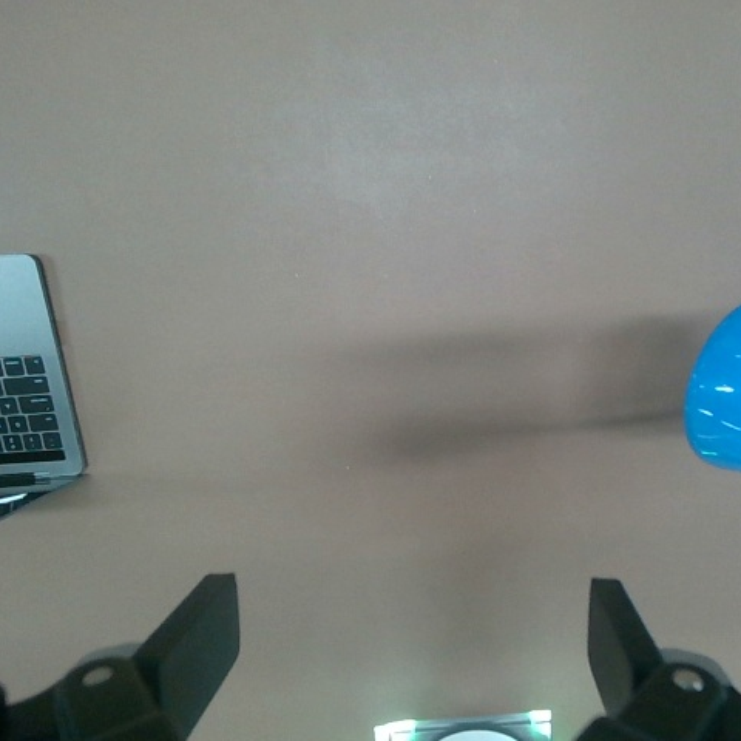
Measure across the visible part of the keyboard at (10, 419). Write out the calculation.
Real size ≈ 10.3 cm
Edges: (6, 357), (13, 462)
Size in the image = √((13 − 6)² + (462 − 357)²) = 105 px
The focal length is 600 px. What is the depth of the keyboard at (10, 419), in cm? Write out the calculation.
Distance = focal length × real size / size in the image = 600 × 10.3 / 105 = 58.9 cm
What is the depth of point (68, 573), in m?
0.607
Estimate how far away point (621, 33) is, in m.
0.500
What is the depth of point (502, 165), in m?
0.523
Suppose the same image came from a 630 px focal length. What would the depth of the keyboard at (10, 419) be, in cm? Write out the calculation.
Distance = focal length × real size / size in the image = 630 × 10.3 / 105 = 61.8 cm
